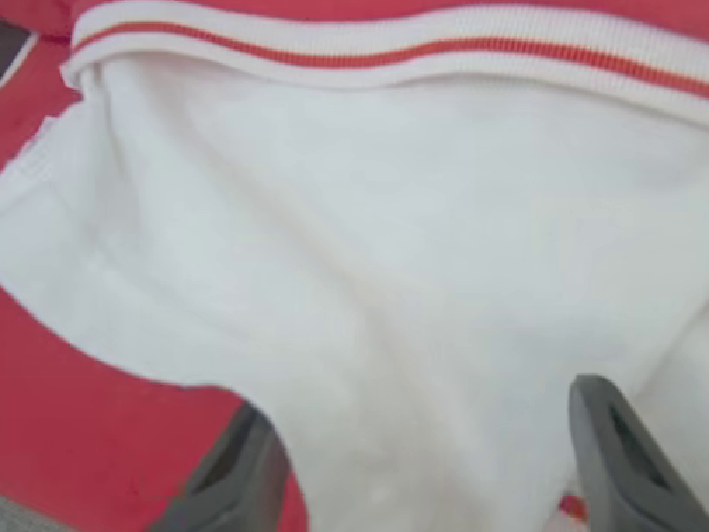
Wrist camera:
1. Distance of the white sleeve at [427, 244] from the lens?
13.5 cm or so.
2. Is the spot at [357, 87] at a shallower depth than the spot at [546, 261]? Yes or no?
No
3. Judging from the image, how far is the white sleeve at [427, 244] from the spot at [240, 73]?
approx 5.7 cm
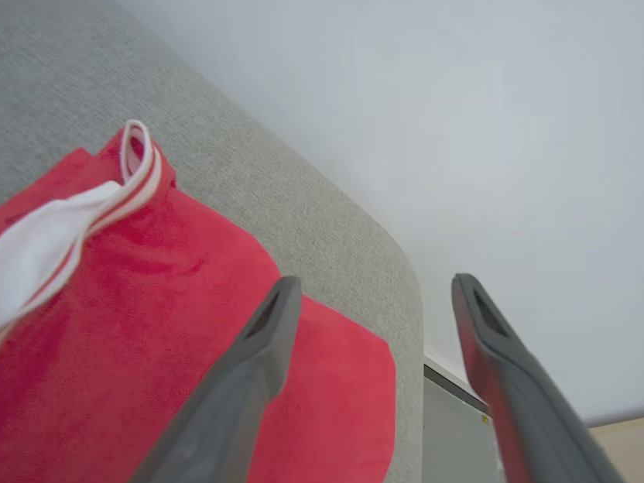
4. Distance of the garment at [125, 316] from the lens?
14.4 cm or so.
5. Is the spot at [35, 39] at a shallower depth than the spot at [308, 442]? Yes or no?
No
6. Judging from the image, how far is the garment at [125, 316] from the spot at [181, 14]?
approx 38.7 cm
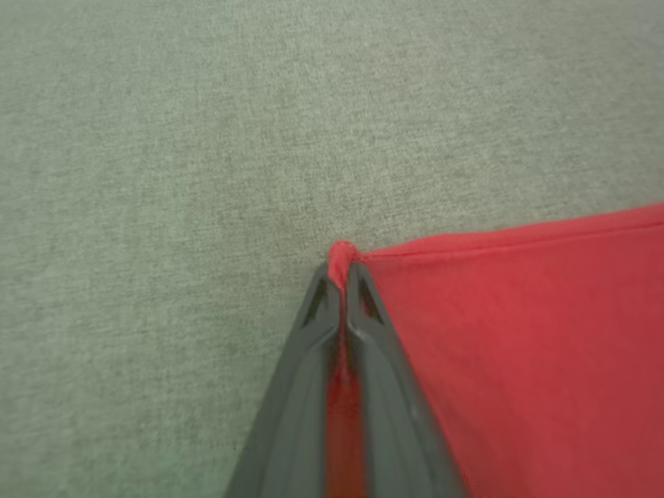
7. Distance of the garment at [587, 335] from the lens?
8.9 cm or so.
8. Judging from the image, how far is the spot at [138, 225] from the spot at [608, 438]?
approx 13.7 cm
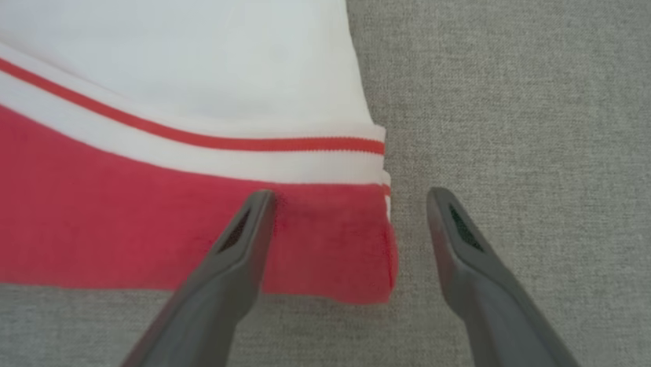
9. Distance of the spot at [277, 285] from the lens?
12.9 cm or so.
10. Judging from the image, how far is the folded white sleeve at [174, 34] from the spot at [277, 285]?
approx 9.6 cm
